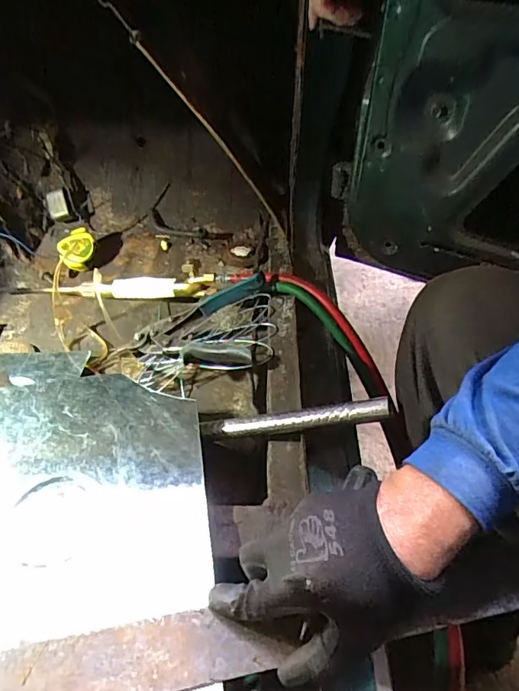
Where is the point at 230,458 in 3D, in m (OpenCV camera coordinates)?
(-0.033, 0.131, 0.558)

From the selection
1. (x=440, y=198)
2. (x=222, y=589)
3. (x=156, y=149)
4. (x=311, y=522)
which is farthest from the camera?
(x=156, y=149)

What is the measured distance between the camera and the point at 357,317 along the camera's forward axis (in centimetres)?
112.2

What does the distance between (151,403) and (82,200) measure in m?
0.604

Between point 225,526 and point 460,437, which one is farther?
point 225,526

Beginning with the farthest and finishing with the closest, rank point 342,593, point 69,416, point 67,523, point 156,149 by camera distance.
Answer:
point 156,149 → point 69,416 → point 67,523 → point 342,593

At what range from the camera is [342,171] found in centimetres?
69.1

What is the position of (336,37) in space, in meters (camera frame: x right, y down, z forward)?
(0.091, -0.363, 0.568)

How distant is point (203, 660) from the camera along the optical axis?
1.120 feet

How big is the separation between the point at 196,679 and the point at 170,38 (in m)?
0.709

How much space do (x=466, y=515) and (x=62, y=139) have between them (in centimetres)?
102.0

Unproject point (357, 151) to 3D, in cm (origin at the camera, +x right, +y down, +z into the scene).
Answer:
(12.1, -24.0, 59.5)

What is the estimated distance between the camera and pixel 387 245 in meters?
0.645

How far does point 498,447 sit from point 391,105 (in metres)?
0.386

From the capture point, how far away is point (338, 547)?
313 millimetres

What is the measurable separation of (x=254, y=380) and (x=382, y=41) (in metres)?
0.418

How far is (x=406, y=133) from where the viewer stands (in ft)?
1.784

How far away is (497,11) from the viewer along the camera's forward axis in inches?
17.55

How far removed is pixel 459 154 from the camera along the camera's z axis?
0.533 m

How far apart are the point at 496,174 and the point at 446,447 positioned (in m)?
0.341

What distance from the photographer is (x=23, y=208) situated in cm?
88.5

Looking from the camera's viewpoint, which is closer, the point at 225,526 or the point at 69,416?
the point at 225,526

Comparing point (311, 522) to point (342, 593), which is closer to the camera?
point (342, 593)
